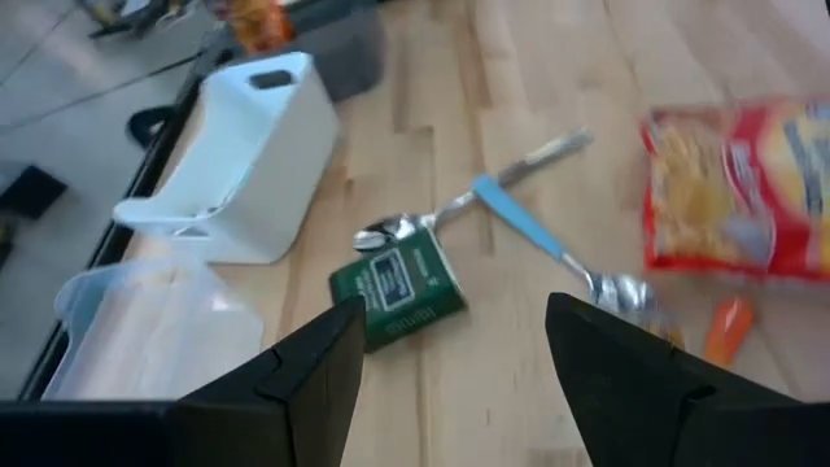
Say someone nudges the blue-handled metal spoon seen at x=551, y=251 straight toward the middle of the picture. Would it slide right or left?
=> left
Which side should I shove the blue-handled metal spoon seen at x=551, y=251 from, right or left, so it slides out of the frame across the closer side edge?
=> left
